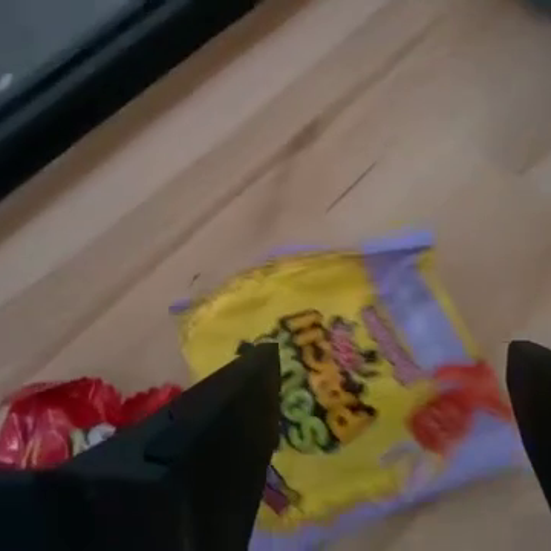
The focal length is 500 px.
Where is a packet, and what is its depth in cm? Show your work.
Location: (395, 421)
Edges: (292, 255), (394, 511)
Span in pixels = √((394 − 292)² + (511 − 255)²) = 276 px
True span ≈ 7.7 cm
Depth = focal length × true span ÷ span in pixels = 500 × 7.7 ÷ 276 = 13.9 cm
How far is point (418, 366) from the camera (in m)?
0.13
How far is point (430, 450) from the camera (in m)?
0.13
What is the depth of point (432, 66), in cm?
18.6
